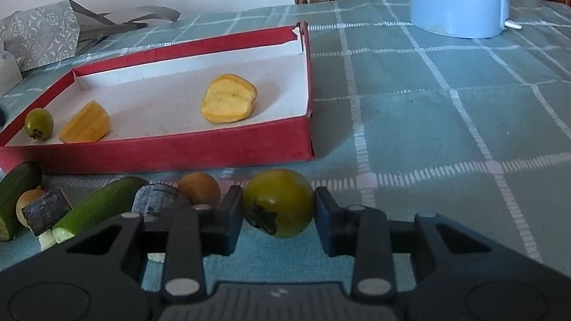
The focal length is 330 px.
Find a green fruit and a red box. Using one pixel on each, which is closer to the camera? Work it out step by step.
Green fruit: pixel (280, 202), depth ≈ 12.5 cm
Red box: pixel (218, 152), depth ≈ 20.9 cm
Compare the depths: 12.5 < 20.9
Closer to the camera: green fruit
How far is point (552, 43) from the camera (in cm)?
33.0
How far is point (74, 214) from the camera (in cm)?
15.4
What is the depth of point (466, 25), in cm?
36.9
